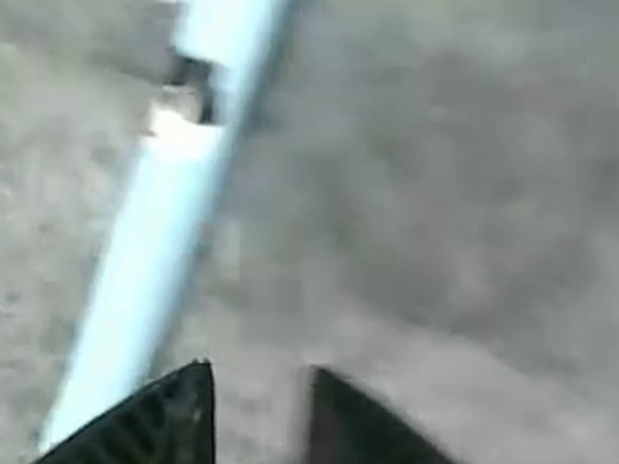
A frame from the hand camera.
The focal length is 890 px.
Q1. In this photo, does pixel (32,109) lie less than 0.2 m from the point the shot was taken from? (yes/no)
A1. yes

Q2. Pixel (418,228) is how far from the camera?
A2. 0.130 m

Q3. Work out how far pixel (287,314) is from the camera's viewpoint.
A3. 0.135 m

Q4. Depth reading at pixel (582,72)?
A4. 0.121 m

